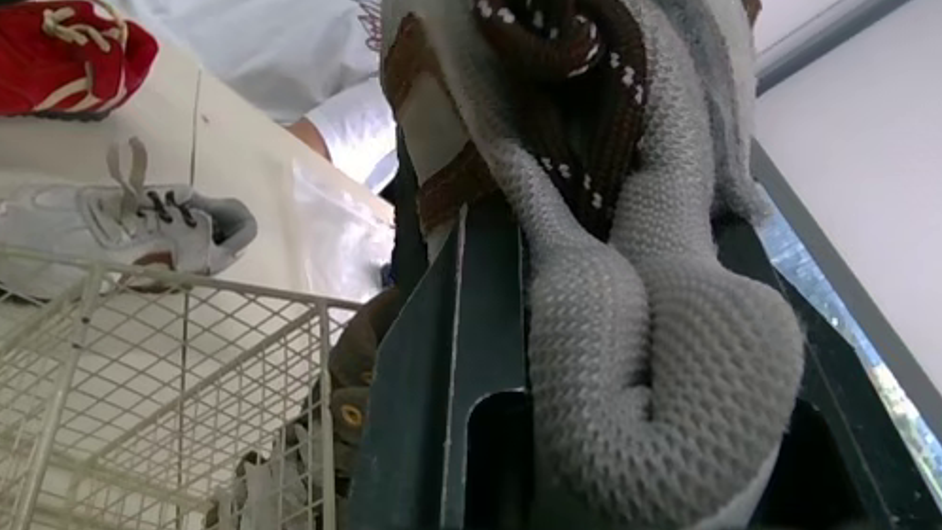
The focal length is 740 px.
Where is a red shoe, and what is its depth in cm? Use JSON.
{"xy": [38, 57], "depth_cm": 43.0}
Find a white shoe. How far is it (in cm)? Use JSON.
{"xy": [173, 228], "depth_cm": 42.8}
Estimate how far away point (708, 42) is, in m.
0.076
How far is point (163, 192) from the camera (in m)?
0.440
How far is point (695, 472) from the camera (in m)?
0.057
